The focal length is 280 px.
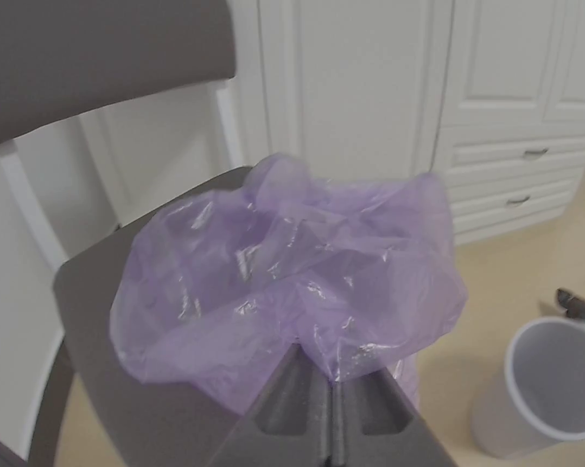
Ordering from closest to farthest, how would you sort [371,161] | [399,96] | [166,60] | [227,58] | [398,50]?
[166,60] < [227,58] < [398,50] < [399,96] < [371,161]

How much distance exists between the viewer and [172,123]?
512 mm

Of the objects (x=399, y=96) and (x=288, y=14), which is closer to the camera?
(x=288, y=14)

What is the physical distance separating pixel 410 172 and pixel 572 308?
1.919ft

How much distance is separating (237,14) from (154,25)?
0.171 m

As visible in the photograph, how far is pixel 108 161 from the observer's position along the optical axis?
1.802 ft

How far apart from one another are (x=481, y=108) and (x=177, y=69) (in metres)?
0.674

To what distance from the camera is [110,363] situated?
0.223 metres

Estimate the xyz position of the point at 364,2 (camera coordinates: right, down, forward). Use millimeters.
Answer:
(123, -421, 396)

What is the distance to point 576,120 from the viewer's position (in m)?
0.587

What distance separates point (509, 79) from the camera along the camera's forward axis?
1.651 ft

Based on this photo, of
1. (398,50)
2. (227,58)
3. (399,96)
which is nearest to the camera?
(227,58)

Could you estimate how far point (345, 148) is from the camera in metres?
0.593

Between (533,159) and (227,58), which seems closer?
(227,58)

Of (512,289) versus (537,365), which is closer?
(537,365)

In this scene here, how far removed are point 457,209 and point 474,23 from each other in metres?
0.524

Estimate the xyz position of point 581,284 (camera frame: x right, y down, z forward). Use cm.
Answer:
(92.9, 22.0, 64.1)

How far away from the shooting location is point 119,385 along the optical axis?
20.7 cm

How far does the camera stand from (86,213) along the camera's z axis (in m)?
0.788

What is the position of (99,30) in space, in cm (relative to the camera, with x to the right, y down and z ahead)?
(-24.6, -23.0, 25.2)

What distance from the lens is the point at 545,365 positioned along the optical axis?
42.6cm

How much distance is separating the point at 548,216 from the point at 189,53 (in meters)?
1.325

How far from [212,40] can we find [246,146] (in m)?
0.231
